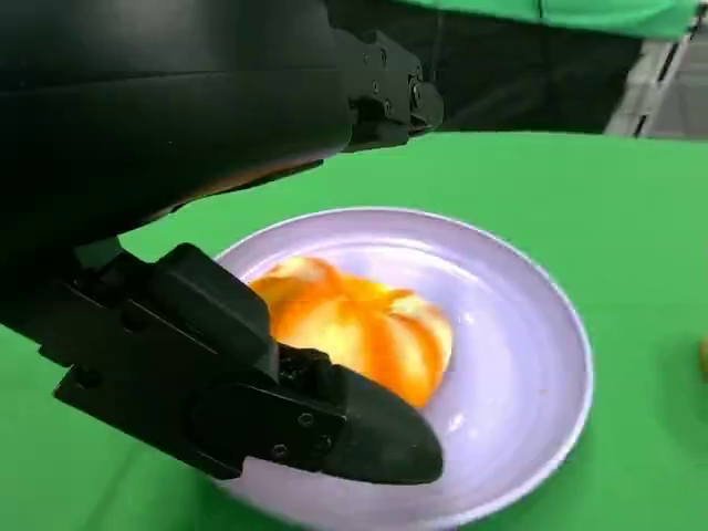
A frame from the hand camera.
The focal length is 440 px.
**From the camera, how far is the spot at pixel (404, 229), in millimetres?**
280

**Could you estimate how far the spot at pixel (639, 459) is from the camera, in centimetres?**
17.9

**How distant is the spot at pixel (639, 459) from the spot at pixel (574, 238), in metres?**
0.166

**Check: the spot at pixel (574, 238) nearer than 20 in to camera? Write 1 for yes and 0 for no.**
1

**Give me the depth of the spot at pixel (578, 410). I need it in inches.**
6.5

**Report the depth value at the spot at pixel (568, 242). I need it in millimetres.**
301

